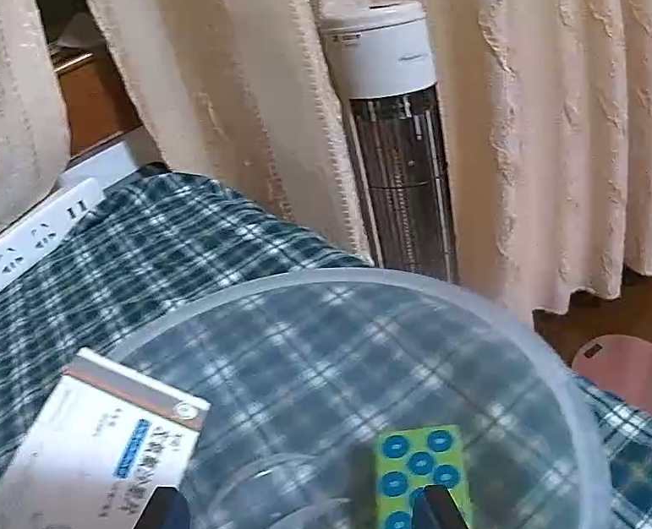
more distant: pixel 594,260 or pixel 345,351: pixel 594,260
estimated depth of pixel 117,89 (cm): 56.4
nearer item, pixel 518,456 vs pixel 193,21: pixel 518,456
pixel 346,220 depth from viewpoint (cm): 59.5
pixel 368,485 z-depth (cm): 18.1
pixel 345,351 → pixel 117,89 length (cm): 47.9
